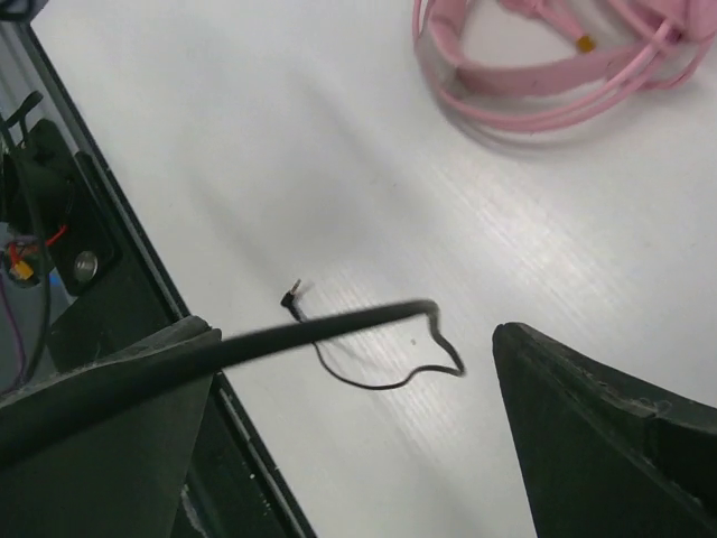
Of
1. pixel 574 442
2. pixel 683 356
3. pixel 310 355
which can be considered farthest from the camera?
pixel 310 355

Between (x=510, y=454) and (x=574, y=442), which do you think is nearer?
(x=574, y=442)

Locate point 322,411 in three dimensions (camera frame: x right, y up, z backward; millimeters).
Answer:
(-27, -108, -364)

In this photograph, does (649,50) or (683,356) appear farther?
(683,356)

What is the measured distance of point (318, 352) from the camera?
0.372 metres

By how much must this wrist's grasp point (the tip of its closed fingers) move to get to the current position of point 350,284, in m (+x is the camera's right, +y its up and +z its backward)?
(-0.005, 0.006, -0.221)

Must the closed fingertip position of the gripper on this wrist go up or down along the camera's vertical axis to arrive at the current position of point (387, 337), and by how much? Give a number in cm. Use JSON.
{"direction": "down", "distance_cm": 3.3}

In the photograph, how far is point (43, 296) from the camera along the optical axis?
48.6 centimetres

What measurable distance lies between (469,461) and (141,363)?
0.272 meters

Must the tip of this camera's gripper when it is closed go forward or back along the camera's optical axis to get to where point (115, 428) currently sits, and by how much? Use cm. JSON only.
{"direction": "back", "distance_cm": 5.8}

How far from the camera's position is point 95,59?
51.2 cm

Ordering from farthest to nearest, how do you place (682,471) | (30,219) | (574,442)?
(30,219) > (574,442) > (682,471)

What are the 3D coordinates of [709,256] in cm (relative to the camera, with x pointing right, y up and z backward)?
(21.3, 0.8, -28.8)

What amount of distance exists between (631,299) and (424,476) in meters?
0.179

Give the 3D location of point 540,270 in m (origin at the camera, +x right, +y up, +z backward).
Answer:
(0.122, -0.001, -0.322)

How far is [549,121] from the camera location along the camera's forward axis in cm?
30.7

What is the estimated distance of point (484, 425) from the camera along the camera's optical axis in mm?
322

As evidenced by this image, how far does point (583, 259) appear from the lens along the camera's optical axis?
313 mm

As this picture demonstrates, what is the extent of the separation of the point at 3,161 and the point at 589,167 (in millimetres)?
465

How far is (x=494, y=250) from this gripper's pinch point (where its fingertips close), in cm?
21.1

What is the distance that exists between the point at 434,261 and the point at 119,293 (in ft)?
0.966

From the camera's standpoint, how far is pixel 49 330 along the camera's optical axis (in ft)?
1.562

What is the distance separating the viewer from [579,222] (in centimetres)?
31.7

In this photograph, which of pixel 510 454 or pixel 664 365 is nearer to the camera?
pixel 664 365

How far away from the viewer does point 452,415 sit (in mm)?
330

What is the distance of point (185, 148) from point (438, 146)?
239mm

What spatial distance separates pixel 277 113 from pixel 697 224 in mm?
322
